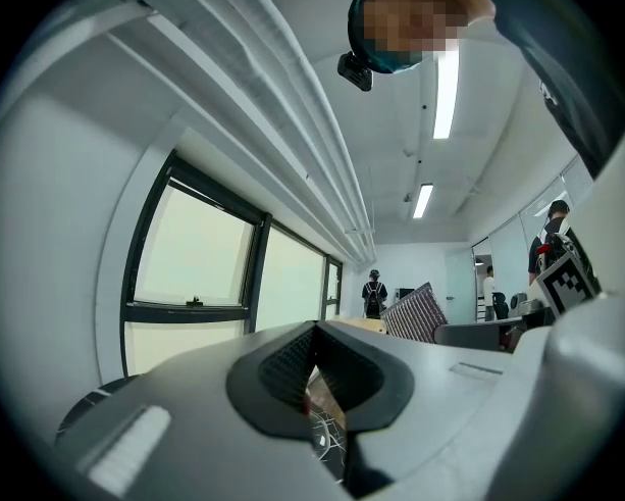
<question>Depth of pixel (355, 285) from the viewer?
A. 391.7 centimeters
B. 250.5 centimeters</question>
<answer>A. 391.7 centimeters</answer>
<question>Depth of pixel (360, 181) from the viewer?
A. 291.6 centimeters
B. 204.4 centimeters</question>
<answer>A. 291.6 centimeters</answer>
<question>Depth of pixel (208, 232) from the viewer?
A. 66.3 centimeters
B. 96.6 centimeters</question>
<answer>B. 96.6 centimeters</answer>
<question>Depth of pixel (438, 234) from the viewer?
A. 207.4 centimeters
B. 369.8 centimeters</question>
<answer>B. 369.8 centimeters</answer>
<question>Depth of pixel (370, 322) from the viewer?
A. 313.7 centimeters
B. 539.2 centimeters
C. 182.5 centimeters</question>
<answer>C. 182.5 centimeters</answer>
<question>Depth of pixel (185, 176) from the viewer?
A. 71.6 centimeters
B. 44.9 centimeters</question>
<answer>A. 71.6 centimeters</answer>
